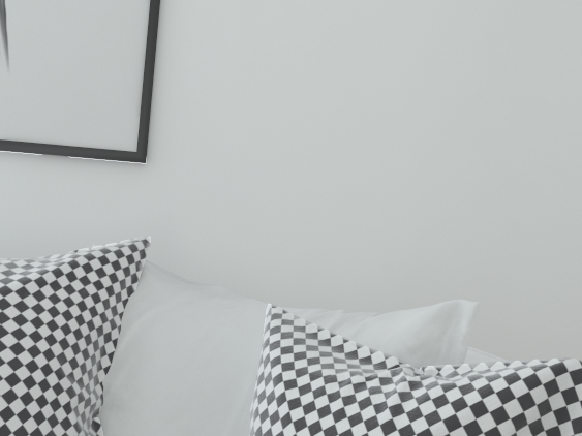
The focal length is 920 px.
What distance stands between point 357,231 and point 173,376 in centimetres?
64

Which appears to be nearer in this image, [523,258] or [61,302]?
[61,302]

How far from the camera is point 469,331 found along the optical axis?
119 centimetres

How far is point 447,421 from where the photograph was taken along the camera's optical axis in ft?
3.05

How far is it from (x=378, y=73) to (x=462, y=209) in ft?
1.05

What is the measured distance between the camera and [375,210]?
1820mm

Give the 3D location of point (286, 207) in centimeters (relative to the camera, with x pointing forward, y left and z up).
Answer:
(179, 1, 2)

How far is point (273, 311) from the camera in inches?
46.8

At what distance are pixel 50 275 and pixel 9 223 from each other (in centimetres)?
48

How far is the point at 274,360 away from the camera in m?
1.09

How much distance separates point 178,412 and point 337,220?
66 centimetres

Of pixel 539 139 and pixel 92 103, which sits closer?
pixel 92 103

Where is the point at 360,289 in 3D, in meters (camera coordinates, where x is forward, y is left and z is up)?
(1.81, -0.14, -0.14)

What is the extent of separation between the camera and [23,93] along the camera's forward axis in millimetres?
1710

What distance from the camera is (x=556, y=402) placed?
93cm

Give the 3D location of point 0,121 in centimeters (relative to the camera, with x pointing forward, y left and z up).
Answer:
(170, 54, 18)

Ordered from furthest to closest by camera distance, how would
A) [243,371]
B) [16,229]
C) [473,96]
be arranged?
1. [473,96]
2. [16,229]
3. [243,371]

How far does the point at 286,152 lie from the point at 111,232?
370 millimetres

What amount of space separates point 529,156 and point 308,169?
1.52ft

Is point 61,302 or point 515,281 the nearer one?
point 61,302

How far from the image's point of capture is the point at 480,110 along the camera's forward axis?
1855mm

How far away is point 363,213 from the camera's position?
5.96ft

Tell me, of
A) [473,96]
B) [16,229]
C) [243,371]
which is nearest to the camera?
[243,371]
